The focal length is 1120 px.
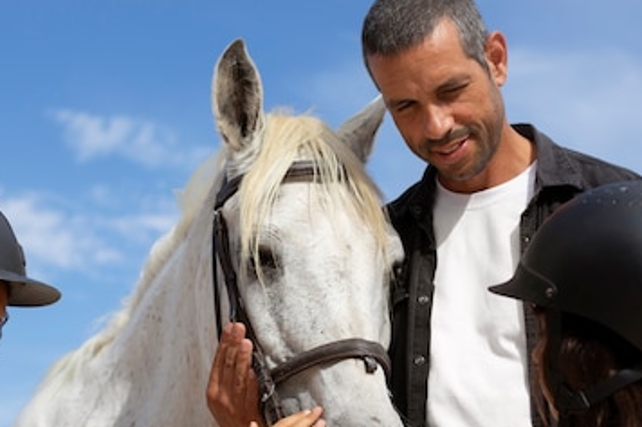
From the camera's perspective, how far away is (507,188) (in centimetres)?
320

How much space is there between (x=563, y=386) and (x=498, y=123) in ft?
3.95

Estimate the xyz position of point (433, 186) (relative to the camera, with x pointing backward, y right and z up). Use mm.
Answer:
(-3346, 335, 80)

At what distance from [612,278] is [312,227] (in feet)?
3.37

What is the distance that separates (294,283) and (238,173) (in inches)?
19.2

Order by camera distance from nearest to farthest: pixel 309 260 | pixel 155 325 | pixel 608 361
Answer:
pixel 608 361 < pixel 309 260 < pixel 155 325

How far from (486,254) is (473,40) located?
1.95ft

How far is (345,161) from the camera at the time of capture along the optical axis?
3245 millimetres

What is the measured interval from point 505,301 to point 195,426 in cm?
97

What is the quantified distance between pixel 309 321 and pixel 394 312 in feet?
1.33

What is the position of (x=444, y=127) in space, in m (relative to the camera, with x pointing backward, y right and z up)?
(-3.09, 0.34, 0.24)

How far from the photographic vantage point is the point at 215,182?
3507 millimetres

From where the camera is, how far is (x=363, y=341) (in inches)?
110

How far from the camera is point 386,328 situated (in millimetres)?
3012

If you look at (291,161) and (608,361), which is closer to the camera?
(608,361)

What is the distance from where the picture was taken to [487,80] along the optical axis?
3.17 meters

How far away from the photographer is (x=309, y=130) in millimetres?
3297

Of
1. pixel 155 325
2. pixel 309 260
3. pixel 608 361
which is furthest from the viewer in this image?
pixel 155 325

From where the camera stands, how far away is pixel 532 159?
10.8ft

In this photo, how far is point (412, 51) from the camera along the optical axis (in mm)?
3060

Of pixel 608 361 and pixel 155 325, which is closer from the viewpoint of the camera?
pixel 608 361

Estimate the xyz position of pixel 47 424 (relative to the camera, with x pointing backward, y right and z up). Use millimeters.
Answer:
(-3682, -918, -708)
